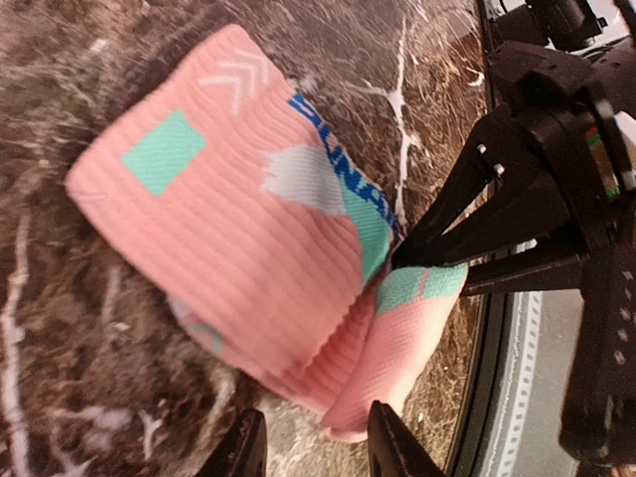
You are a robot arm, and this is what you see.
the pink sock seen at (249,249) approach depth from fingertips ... 3.3 centimeters.
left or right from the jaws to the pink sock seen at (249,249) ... Left.
